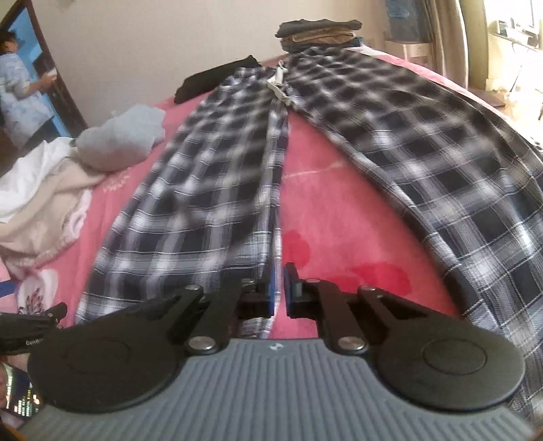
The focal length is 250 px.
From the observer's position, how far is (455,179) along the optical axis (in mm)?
191

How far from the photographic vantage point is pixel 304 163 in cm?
28.4

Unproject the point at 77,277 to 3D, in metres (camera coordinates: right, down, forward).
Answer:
(-0.285, 0.091, 0.270)

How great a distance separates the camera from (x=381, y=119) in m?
0.288

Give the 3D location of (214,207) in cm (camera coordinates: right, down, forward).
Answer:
(-7.0, -0.8, 27.8)

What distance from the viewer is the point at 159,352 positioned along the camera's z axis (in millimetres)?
50

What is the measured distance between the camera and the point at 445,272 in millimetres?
144

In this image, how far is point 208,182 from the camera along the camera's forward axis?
31.7 centimetres

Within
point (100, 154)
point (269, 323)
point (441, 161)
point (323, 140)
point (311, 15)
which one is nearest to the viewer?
point (269, 323)

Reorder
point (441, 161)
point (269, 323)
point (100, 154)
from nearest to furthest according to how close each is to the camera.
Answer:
point (269, 323)
point (441, 161)
point (100, 154)

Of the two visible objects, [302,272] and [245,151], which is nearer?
[302,272]

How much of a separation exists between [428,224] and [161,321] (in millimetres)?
183

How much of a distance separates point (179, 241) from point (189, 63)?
1721mm

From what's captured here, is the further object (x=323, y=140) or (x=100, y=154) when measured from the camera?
(x=100, y=154)

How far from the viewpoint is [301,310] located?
9.3 cm

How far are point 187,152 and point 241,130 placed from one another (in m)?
0.095

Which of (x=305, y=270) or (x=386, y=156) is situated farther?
(x=386, y=156)

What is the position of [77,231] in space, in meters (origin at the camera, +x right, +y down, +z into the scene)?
(-0.357, 0.030, 0.350)

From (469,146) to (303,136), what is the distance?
0.694ft

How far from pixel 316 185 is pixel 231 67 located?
723 mm

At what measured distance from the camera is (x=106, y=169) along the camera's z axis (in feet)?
1.400

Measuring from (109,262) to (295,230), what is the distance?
21.6cm

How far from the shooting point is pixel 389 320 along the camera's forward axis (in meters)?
0.064
